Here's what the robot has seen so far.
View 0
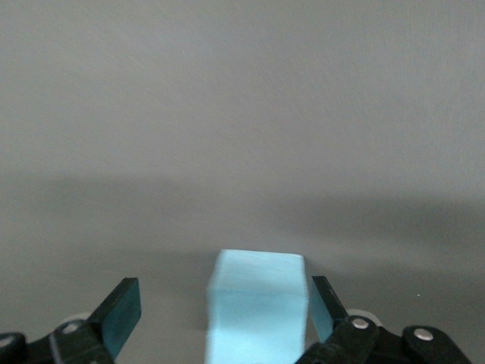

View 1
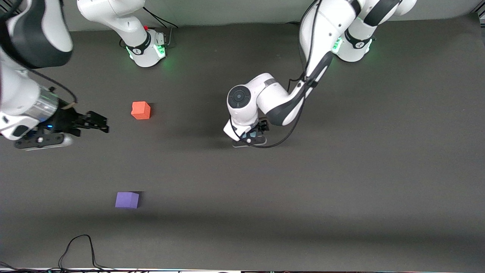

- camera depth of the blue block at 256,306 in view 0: 18 cm
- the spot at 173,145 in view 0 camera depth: 23 cm
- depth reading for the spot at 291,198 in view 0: 22 cm
